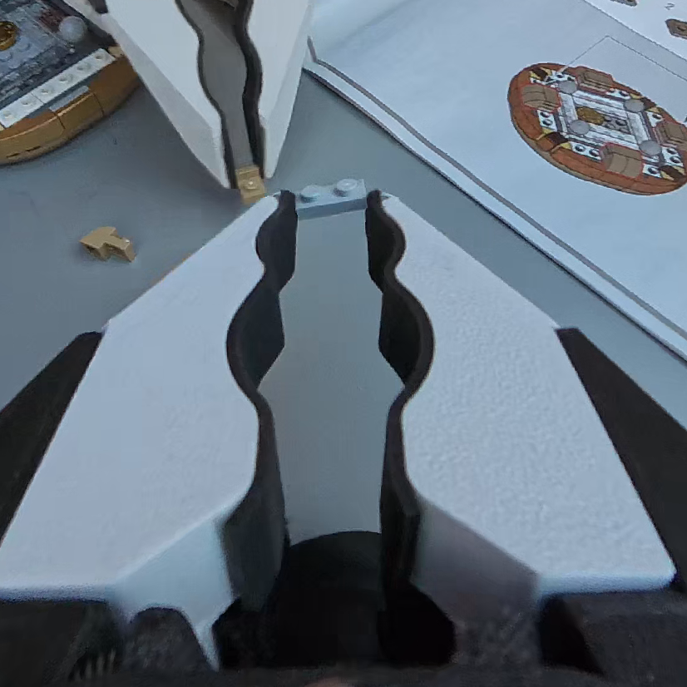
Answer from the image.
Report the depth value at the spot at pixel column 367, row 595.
Around 0.158 m.
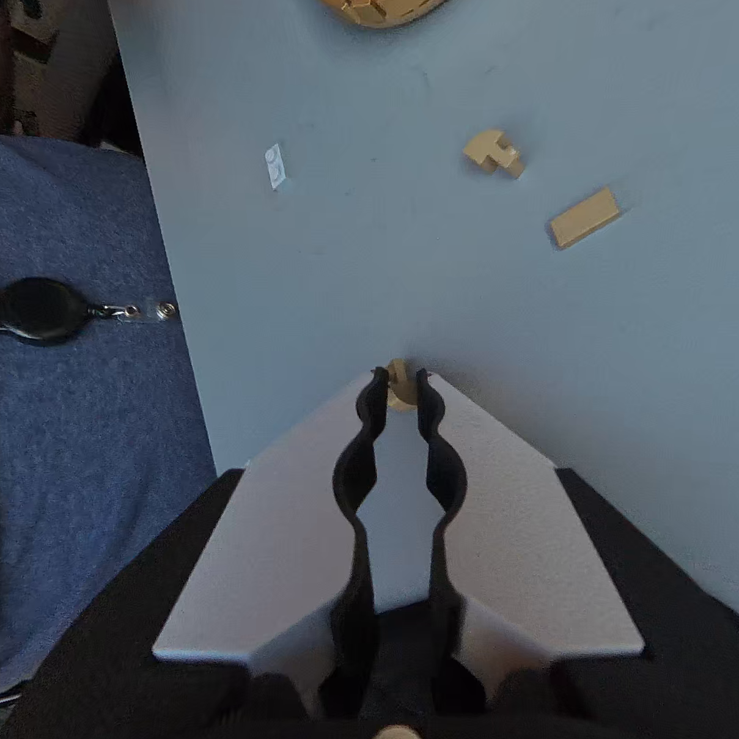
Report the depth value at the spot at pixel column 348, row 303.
Around 0.182 m.
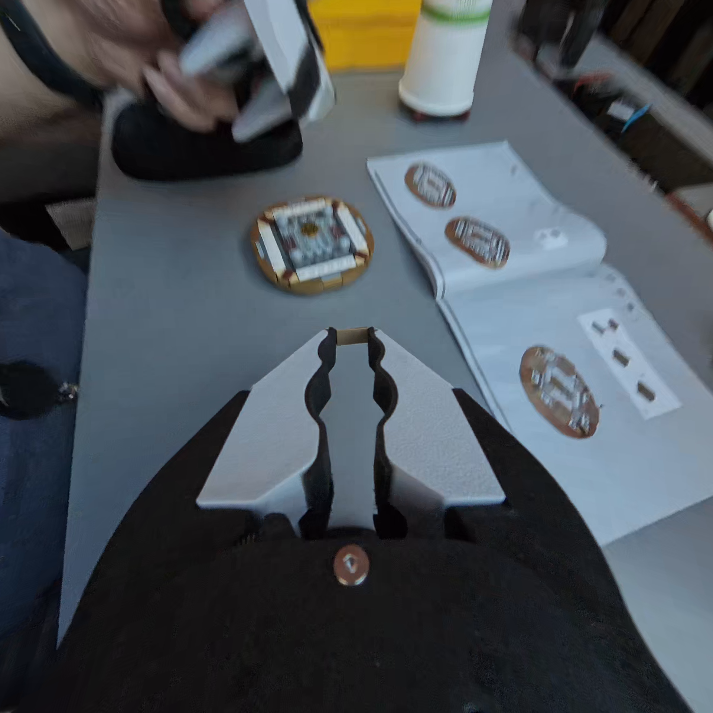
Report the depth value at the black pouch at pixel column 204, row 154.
Around 0.288 m.
